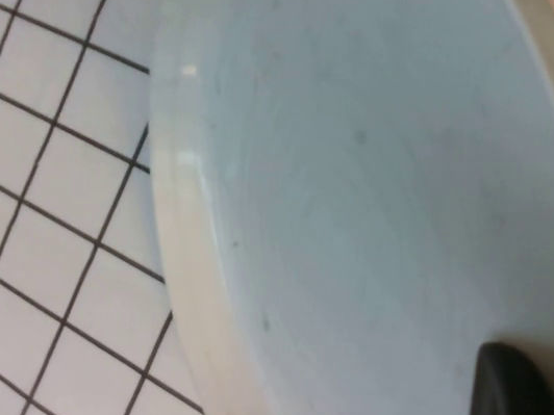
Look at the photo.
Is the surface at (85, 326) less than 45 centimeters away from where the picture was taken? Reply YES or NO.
YES

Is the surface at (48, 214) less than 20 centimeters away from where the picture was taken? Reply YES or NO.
NO

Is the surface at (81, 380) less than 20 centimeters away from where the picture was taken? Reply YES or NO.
NO

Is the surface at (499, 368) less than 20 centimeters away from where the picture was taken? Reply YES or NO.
YES

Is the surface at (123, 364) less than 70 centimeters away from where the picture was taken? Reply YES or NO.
YES

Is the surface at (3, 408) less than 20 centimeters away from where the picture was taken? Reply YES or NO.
NO

